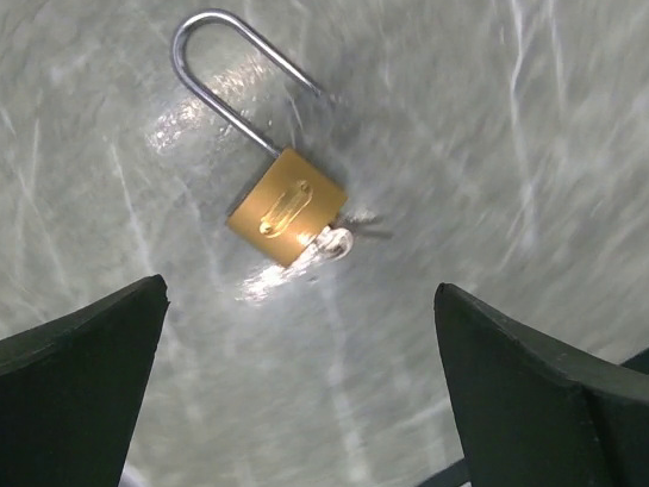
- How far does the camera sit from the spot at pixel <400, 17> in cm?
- The spot at pixel <400, 17> lies at roughly 25.2 cm from the camera.
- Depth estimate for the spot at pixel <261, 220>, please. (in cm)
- The spot at pixel <261, 220> sits 26.1 cm from the camera.
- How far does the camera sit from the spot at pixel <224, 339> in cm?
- The distance between the camera and the spot at pixel <224, 339> comes out to 29.7 cm.
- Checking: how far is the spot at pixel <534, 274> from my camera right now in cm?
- Looking through the camera, the spot at pixel <534, 274> is about 30.5 cm away.
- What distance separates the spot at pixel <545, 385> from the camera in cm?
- Looking through the camera, the spot at pixel <545, 385> is about 7.8 cm away.
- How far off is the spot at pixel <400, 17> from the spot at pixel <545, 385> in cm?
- The actual distance between the spot at pixel <545, 385> and the spot at pixel <400, 17> is close to 22.8 cm.
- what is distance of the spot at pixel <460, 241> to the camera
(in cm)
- From the lens, the spot at pixel <460, 241> is about 29.3 cm away.
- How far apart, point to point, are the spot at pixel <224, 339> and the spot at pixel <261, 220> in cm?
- Straight-line distance, the spot at pixel <224, 339> to the spot at pixel <261, 220>: 8.8 cm.
